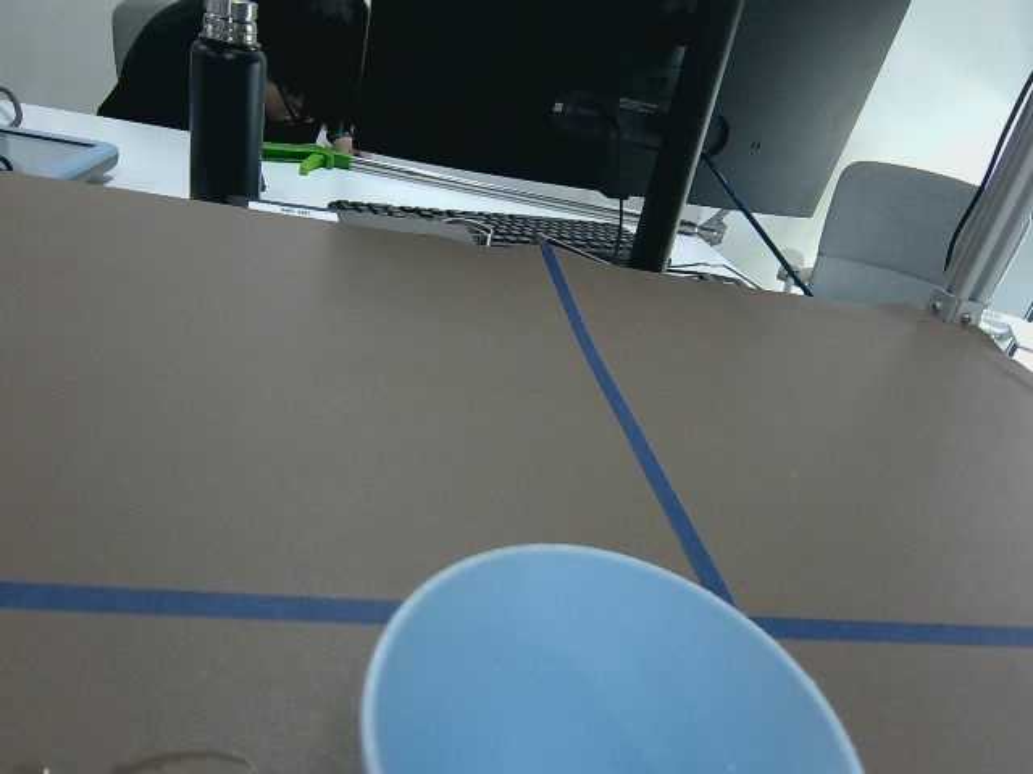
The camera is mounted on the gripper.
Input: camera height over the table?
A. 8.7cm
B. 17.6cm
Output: B.
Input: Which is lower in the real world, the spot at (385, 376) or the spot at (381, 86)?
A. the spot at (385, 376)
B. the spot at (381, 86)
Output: A.
